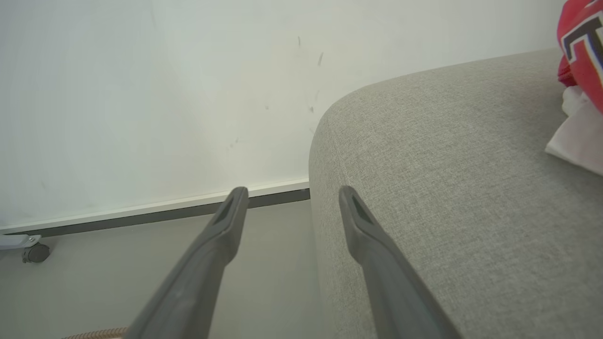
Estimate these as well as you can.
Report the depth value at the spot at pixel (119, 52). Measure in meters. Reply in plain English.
The camera is separated from the spot at pixel (119, 52) by 0.400 meters.
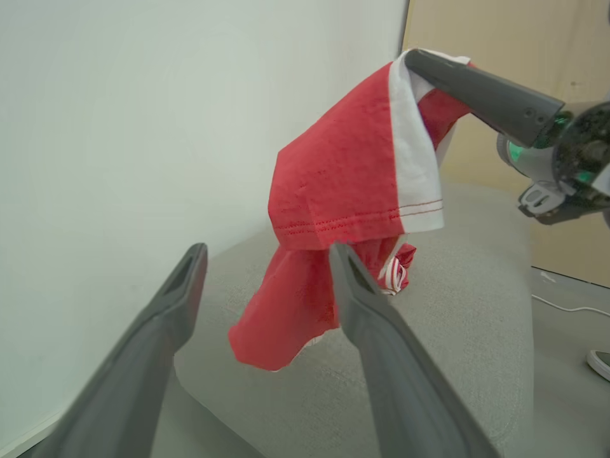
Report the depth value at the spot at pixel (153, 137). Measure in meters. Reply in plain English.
The camera is separated from the spot at pixel (153, 137) by 0.531 meters.
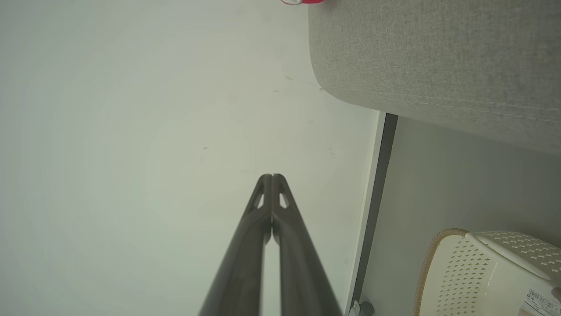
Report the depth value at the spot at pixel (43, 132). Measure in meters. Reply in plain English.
The camera is separated from the spot at pixel (43, 132) by 0.527 meters.
